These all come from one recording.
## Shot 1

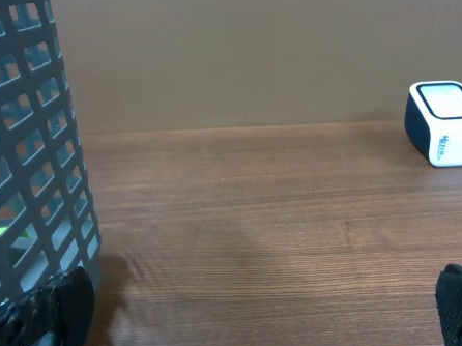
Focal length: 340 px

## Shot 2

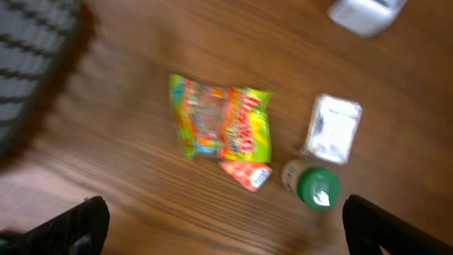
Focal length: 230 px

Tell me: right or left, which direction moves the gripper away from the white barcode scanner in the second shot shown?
left
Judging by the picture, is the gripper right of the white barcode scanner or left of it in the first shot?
left
